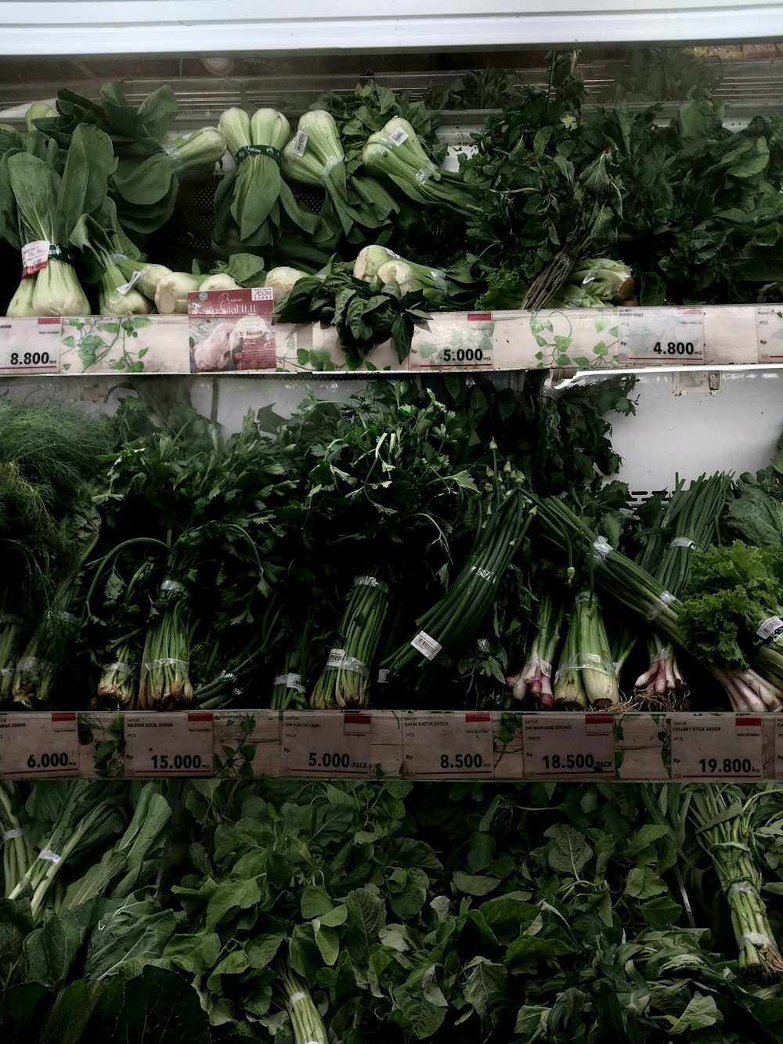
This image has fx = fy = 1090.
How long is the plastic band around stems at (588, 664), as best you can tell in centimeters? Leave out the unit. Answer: 5.7
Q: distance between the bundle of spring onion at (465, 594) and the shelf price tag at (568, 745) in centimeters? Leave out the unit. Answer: 18.8
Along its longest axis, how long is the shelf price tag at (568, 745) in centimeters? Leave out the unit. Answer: 9.0
